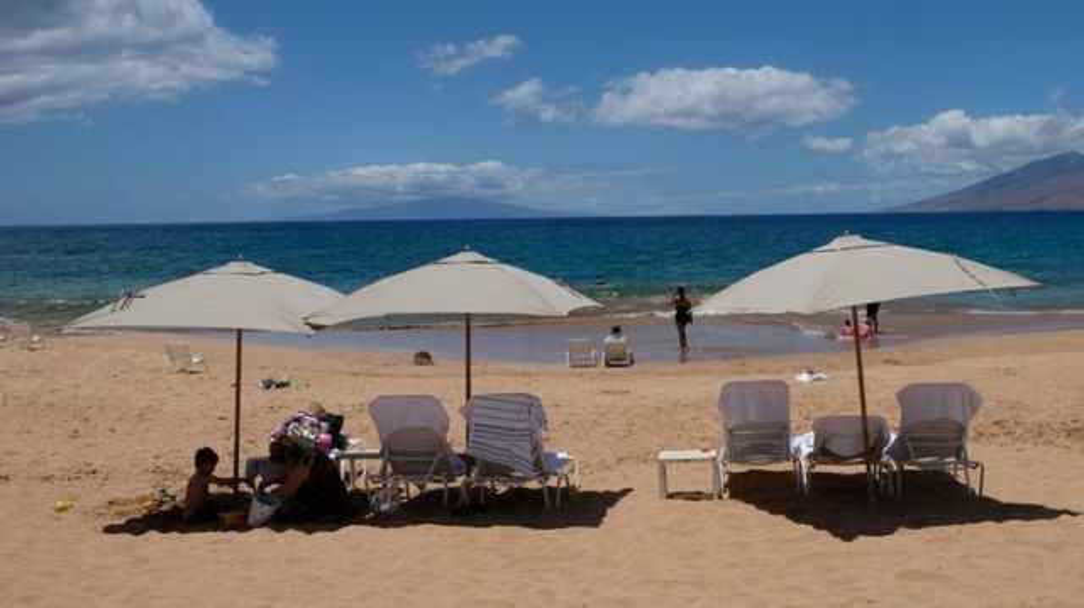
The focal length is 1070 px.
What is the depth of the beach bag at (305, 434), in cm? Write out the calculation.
Opposite edges: (287, 428), (319, 438)
True size ~ 26.8 cm
Size in the image = sqrt((319 - 287)**2 + (438 - 428)**2) = 34 px
Depth = focal length * true size / size in the image = 1070 * 26.8 / 34 = 843.4 cm
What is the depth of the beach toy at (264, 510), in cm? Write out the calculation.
Opposite edges: (249, 506), (281, 506)
True size ~ 24.2 cm
Size in the image = 281 - 249 = 32 px
Depth = focal length * true size / size in the image = 1070 * 24.2 / 32 = 809.2 cm
